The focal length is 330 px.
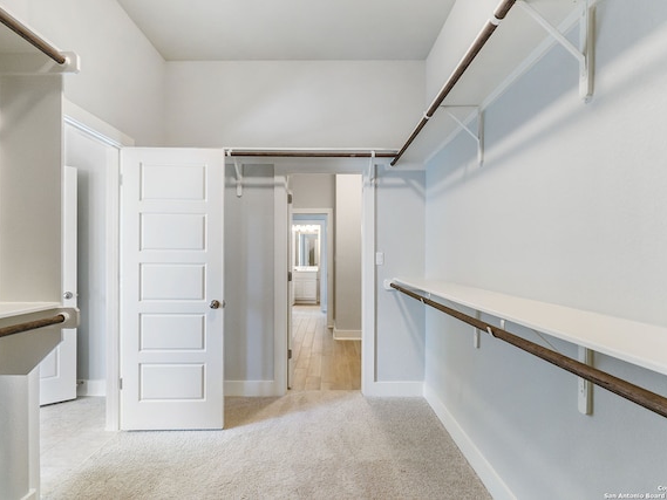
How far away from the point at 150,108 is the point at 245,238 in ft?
4.15

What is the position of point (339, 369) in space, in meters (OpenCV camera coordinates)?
(0.06, 1.32, 3.61)

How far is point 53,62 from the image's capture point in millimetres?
1245

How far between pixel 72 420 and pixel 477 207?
10.8ft

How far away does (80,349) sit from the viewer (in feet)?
10.0

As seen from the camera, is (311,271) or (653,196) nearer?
(653,196)

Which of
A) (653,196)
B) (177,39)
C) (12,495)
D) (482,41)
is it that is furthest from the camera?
(177,39)

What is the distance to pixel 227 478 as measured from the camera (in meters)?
1.85

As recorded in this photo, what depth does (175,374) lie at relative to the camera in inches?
91.9

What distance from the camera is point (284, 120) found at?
2846 mm

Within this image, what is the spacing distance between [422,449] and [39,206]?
7.86ft

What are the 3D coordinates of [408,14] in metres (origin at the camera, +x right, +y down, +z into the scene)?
(0.52, -1.63, 2.27)

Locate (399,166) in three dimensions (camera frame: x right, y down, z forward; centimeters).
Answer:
(57, -72, 283)

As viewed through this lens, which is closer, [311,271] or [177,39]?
[177,39]

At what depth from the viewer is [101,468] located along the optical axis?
1939 millimetres

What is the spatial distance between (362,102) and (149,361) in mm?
2654

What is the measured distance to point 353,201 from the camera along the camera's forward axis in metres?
5.20

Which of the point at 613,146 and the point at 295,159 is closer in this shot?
the point at 613,146

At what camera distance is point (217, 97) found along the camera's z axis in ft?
9.35

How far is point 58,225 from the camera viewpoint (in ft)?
4.21

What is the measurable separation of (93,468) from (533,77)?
306 cm

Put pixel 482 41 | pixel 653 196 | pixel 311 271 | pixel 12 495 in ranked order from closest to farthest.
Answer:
pixel 653 196, pixel 482 41, pixel 12 495, pixel 311 271

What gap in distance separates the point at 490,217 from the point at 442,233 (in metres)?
0.75
